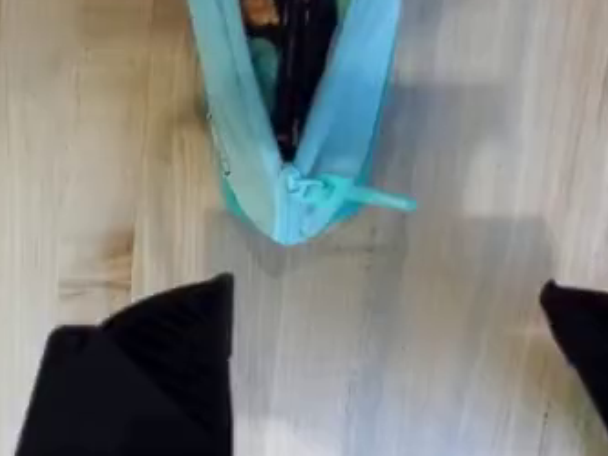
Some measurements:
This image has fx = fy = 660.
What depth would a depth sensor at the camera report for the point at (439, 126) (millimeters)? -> 385 mm
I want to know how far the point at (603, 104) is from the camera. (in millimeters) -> 382 mm
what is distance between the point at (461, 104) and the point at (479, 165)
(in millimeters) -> 35 mm
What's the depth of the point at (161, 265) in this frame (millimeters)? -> 394 mm
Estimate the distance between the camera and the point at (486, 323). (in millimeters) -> 393 mm
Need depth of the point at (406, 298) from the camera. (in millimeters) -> 393 mm
